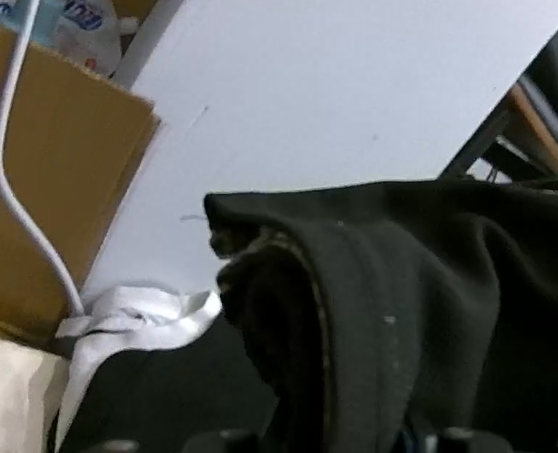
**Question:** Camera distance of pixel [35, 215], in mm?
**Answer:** 345

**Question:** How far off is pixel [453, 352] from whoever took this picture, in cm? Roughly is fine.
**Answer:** 14

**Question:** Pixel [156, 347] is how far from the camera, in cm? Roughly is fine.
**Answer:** 35

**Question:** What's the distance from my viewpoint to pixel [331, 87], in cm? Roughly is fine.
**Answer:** 36

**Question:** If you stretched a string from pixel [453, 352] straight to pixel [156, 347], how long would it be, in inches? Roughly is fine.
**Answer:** 10

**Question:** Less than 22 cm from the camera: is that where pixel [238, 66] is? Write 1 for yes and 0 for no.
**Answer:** 0

